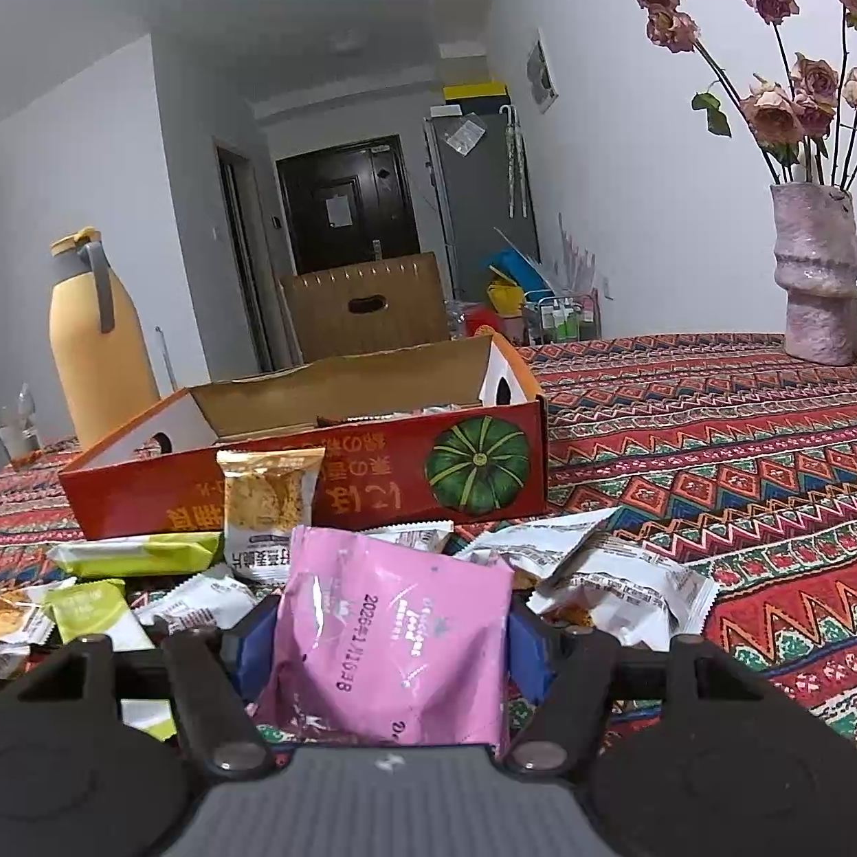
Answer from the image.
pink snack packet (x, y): (x=391, y=649)
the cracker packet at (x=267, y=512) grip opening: 5 cm
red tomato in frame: No
